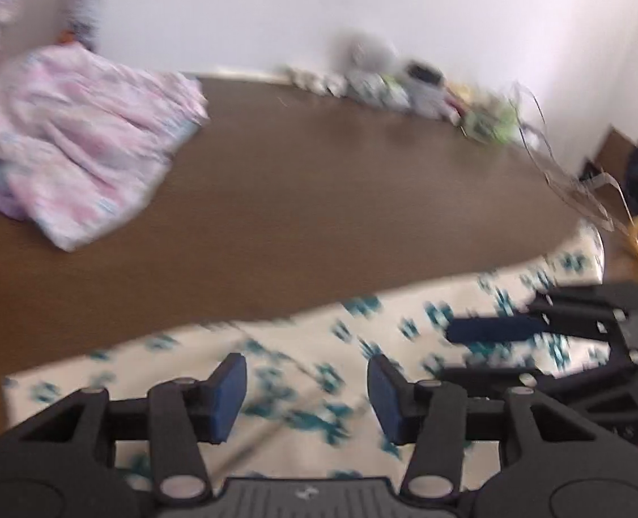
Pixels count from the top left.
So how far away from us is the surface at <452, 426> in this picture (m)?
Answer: Maybe 0.079 metres.
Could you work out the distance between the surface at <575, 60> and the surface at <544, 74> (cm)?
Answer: About 19.7 centimetres, straight-line.
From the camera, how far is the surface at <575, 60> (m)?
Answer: The camera is 1.109 metres from the surface at <575, 60>.
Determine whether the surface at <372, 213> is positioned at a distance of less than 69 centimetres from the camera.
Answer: yes
